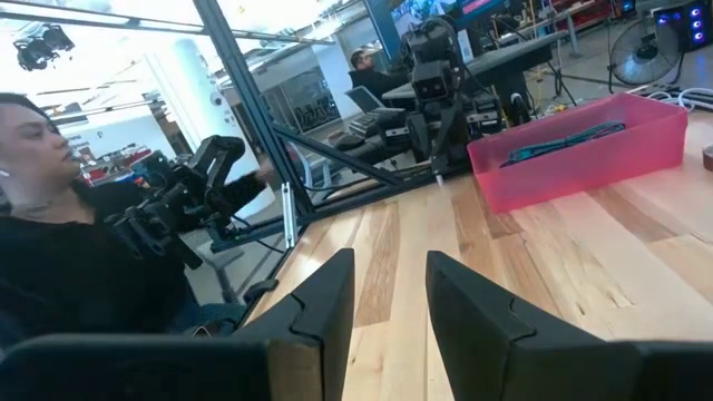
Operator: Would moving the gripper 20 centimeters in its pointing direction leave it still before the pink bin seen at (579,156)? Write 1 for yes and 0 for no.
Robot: 1
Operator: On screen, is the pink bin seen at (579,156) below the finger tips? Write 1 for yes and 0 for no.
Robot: 0.
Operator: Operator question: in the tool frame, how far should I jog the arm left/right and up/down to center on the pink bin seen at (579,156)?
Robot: You'd move 10.6 inches to the right and 1.9 inches down.
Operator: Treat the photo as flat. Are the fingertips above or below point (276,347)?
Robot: The fingertips appear above point (276,347) in the photo.
